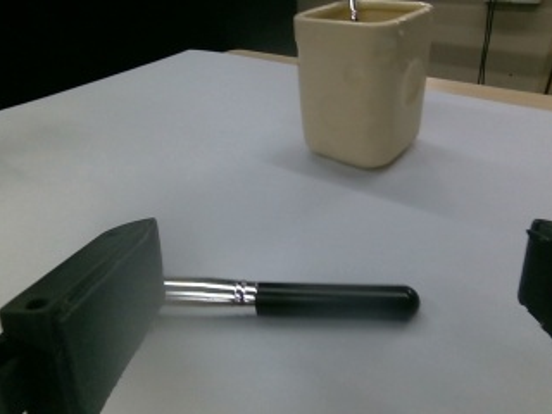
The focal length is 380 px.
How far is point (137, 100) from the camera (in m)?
0.468
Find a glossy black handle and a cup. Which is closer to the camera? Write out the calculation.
Glossy black handle: pixel (285, 299), depth ≈ 18.3 cm
Cup: pixel (364, 56), depth ≈ 24.0 cm
Depths: 18.3 < 24.0
Closer to the camera: glossy black handle
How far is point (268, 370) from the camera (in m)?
0.169
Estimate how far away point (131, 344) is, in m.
0.075
